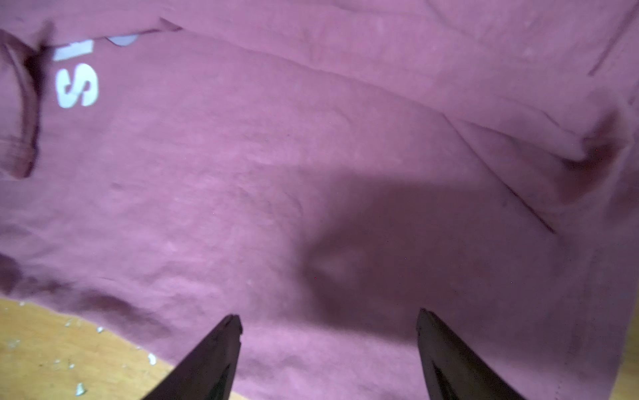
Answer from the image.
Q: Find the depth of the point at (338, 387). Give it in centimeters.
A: about 12.4 centimeters
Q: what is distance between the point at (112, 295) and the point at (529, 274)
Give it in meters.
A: about 0.243 meters
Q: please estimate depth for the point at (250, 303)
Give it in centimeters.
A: about 13.1 centimeters
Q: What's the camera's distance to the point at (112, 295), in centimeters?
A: about 14.1 centimeters
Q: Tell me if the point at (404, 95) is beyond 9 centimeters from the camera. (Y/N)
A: Y
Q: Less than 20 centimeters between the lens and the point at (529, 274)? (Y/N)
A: Y
